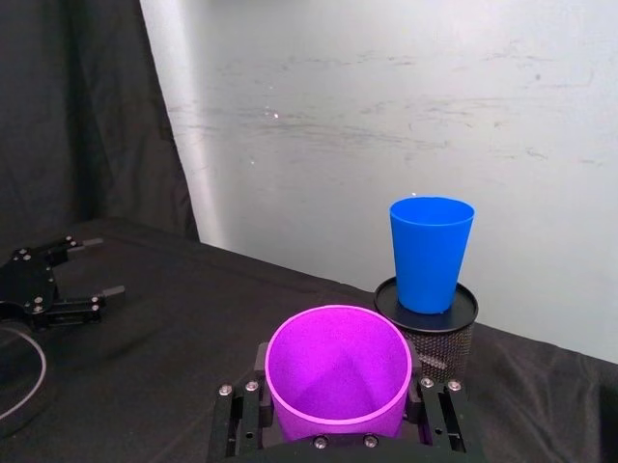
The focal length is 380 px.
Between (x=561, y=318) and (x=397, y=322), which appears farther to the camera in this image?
(x=561, y=318)

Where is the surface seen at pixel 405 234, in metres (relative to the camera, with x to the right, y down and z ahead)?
(0.072, 0.002, 0.281)

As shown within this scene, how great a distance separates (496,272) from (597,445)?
17.04 inches

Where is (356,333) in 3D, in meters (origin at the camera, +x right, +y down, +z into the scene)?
(0.021, 0.043, 0.161)

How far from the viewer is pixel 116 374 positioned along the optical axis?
0.390 meters

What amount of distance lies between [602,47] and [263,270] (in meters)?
0.557

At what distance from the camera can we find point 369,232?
81.5cm

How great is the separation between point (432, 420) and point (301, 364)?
0.058 metres

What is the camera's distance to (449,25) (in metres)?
0.591

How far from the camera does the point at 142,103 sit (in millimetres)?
853

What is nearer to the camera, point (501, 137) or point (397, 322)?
point (397, 322)

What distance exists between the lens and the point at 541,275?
25.87 inches

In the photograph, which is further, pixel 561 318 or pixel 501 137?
pixel 561 318

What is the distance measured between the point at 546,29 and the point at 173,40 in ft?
2.547

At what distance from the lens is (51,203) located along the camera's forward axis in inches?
29.96

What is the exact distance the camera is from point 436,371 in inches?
11.80

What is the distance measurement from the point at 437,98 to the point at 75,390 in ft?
2.128

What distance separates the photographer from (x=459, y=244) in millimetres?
277

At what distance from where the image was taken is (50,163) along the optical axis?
74.5 centimetres

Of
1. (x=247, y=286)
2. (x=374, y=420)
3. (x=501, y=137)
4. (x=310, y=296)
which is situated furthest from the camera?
(x=501, y=137)

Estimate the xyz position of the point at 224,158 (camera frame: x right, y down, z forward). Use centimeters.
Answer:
(-21.3, -18.7, 96.7)

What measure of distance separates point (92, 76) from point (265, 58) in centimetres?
36.1

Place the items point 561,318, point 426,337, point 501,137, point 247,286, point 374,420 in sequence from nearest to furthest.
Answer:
point 374,420 < point 426,337 < point 247,286 < point 501,137 < point 561,318
